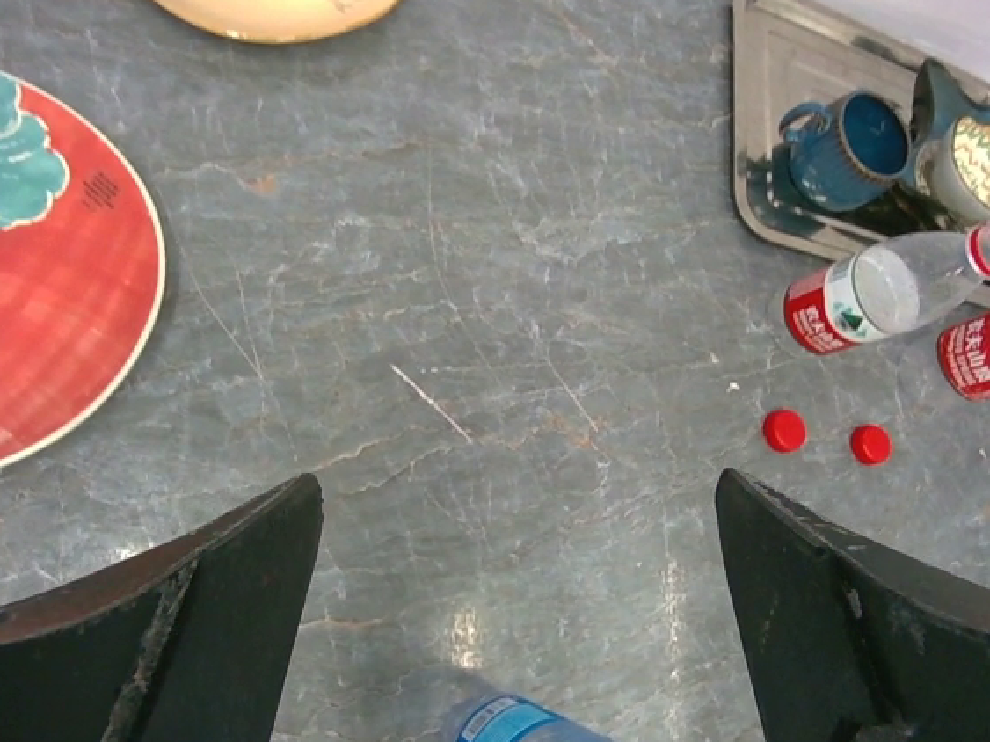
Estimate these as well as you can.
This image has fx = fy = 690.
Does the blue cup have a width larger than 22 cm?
nope
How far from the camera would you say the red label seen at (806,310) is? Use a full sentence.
Measured from the camera, the red label seen at (806,310) is 49.6 cm away.
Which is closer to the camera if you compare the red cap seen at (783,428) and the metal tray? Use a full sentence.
Comparing the red cap seen at (783,428) and the metal tray, the smaller distance from the camera belongs to the red cap.
